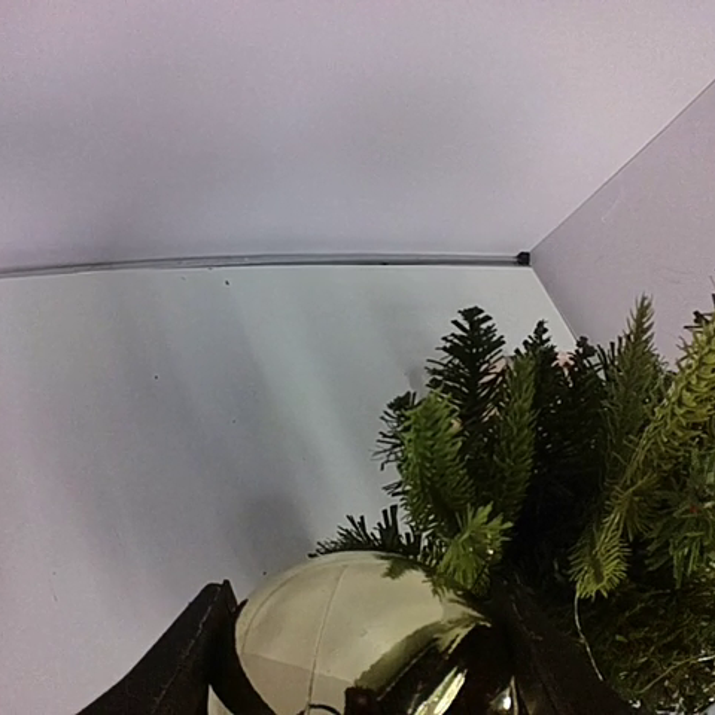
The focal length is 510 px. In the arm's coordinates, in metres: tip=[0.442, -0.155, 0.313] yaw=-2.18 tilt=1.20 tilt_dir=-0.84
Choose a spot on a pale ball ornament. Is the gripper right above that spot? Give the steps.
Pale ball ornament: at (358, 618)
Where the gripper would land: (364, 610)
Error right in the image ≈ -0.011 m
Error up in the image ≈ -0.005 m
Image right, in the arm's axes = (cos(yaw), sin(yaw)) = (cos(-2.18), sin(-2.18)) = (-0.572, -0.820)
Image up, in the arm's axes = (-sin(yaw), cos(yaw)) = (0.820, -0.572)
Move = error right × image right + error up × image up = -0.011 × (-0.572, -0.820) + (-0.005) × (0.820, -0.572) = (0.002, 0.012) m
Target = tip + move = (0.442, -0.155) + (0.002, 0.012) = (0.444, -0.143) m
Distance to move = √(0.002² + 0.012²) = 0.012 m
Lined up (within 0.02 m)? 0.012 < 0.02, so yes
